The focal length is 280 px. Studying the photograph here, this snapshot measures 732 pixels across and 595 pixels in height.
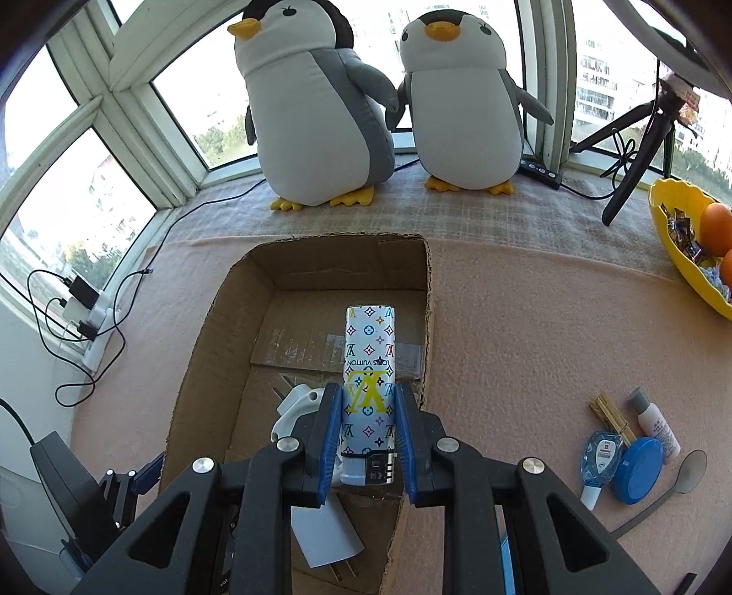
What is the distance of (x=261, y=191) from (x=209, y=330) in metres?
0.316

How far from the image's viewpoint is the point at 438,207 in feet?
0.938

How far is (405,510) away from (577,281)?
227 millimetres

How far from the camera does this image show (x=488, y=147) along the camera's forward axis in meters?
0.227

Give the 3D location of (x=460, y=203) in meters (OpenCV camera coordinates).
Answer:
(0.102, -0.125, 0.281)

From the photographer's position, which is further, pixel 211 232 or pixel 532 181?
pixel 211 232

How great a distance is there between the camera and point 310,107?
0.231 meters

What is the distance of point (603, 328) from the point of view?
17.3cm

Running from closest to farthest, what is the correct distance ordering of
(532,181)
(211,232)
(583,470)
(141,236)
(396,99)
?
(583,470) → (396,99) → (532,181) → (211,232) → (141,236)

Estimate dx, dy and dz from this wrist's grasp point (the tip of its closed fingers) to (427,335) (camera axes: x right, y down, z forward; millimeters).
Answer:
(30, -27, 16)

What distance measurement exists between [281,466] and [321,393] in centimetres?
8.9

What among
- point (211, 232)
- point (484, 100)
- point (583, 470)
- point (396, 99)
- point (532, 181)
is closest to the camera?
point (583, 470)

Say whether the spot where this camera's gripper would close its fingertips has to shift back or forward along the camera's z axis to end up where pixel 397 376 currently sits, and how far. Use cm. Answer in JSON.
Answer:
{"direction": "forward", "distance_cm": 7.0}

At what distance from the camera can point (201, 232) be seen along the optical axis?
412 millimetres

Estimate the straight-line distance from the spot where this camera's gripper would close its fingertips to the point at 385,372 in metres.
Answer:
0.023

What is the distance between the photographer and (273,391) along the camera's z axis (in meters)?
0.220

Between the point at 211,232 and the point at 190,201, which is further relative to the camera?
the point at 190,201

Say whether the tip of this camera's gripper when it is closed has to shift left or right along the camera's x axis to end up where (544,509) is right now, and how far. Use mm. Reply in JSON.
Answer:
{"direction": "right", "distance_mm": 41}

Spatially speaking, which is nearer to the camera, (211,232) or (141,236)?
(211,232)

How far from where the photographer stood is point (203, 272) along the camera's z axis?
13.52 inches

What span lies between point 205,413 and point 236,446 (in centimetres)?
3.9

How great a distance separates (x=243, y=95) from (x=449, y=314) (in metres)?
0.495

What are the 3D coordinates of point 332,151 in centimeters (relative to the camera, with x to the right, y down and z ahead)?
(-3.9, -18.3, 27.1)

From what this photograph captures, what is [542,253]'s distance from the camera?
221mm

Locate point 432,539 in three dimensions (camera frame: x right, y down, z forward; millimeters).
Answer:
(43, 146, 139)

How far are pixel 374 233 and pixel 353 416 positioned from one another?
5.12 inches

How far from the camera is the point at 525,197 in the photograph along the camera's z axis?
0.264 meters
